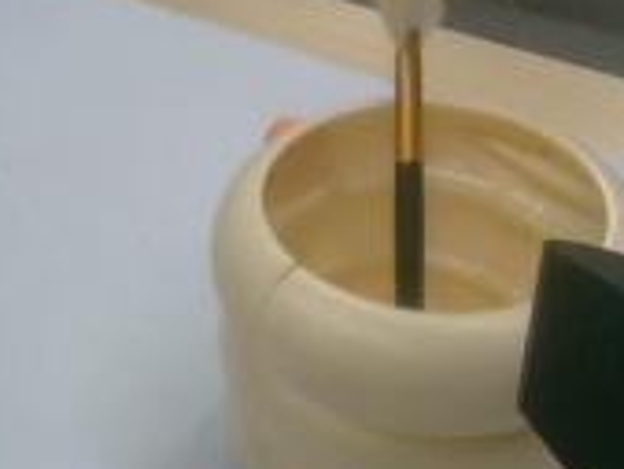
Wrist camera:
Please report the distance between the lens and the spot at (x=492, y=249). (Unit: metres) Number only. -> 0.252
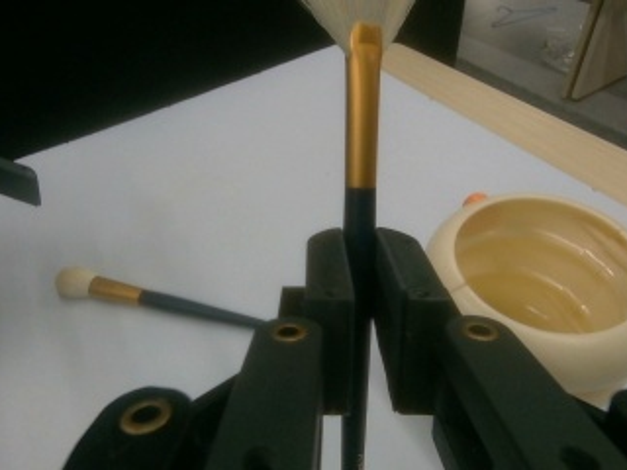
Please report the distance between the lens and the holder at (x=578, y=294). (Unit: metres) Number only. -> 0.230
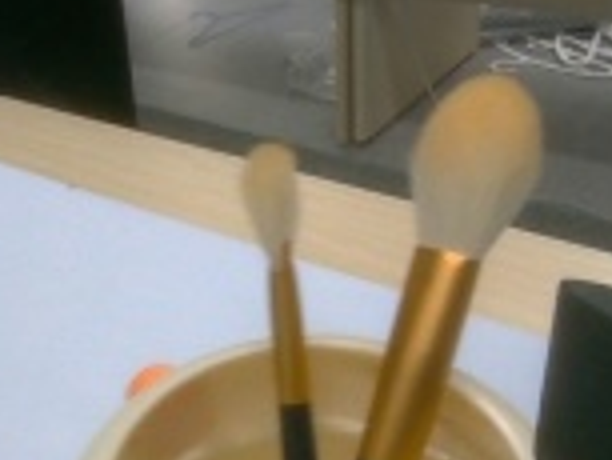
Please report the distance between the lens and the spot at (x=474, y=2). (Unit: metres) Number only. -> 1.577
